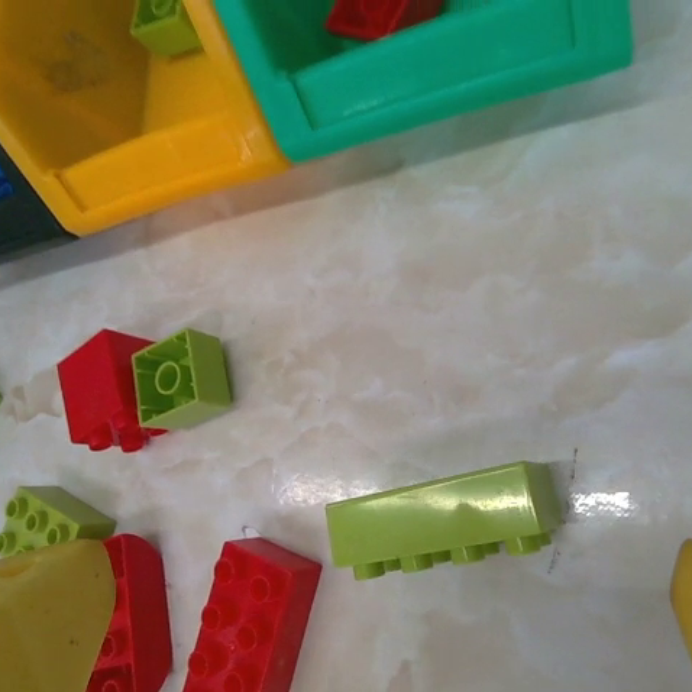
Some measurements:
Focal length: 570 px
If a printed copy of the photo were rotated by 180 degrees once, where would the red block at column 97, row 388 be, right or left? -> right
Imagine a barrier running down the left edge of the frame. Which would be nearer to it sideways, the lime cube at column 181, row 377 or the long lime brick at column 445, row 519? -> the lime cube
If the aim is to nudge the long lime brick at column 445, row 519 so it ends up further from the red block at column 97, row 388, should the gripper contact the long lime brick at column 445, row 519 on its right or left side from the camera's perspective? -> left
